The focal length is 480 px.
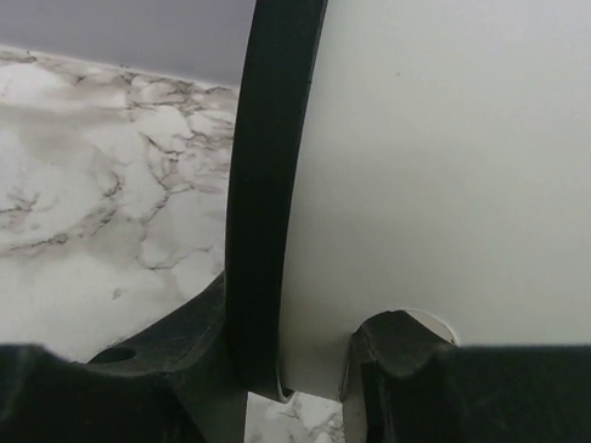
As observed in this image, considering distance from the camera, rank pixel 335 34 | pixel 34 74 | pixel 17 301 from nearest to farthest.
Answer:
pixel 335 34 → pixel 17 301 → pixel 34 74

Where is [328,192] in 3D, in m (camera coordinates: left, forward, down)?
(-0.006, 0.085, -0.005)

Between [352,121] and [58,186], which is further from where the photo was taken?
[58,186]

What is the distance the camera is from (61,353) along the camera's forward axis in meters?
0.283

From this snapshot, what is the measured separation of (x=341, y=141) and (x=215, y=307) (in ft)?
0.141

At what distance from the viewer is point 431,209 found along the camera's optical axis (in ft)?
0.275

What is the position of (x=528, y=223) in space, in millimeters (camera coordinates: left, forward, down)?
(-41, 82, 0)

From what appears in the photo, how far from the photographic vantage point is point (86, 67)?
34.3 cm

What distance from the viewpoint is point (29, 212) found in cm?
29.3

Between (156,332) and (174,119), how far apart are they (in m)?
0.315

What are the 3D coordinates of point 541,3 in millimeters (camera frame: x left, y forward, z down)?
(-40, 75, -36)

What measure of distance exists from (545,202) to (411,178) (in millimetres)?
24

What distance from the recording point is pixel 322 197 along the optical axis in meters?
0.085

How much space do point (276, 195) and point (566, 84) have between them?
0.052m

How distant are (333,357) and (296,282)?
0.070ft

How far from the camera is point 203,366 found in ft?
0.245

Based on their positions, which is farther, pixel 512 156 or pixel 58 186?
pixel 58 186

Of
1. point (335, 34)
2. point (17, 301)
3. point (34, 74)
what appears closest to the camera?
point (335, 34)

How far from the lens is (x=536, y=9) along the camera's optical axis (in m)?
0.075

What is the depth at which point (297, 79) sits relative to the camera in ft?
0.255

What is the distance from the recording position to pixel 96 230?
12.40 inches

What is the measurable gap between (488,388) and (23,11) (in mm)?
350
